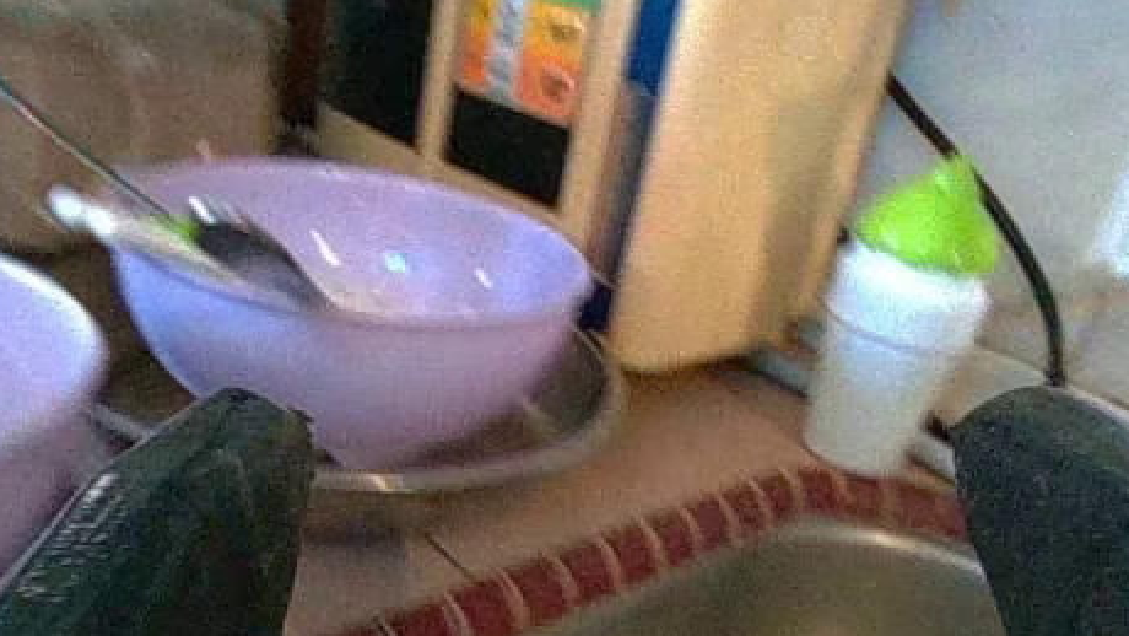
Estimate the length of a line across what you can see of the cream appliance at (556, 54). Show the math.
True span ≈ 23.7 cm
Endpoints: (332, 35), (882, 82)
Span in the image = √((882 − 332)² + (82 − 35)²) = 552 px
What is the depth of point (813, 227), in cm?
41.2
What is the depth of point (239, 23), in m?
0.38
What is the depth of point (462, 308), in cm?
32.9
